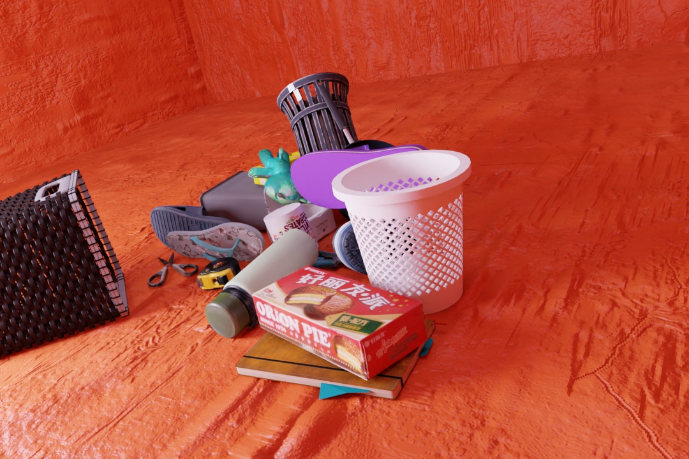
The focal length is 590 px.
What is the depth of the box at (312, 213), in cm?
121.7
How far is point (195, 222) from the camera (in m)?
1.258
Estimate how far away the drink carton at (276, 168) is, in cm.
133.7
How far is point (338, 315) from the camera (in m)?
0.775
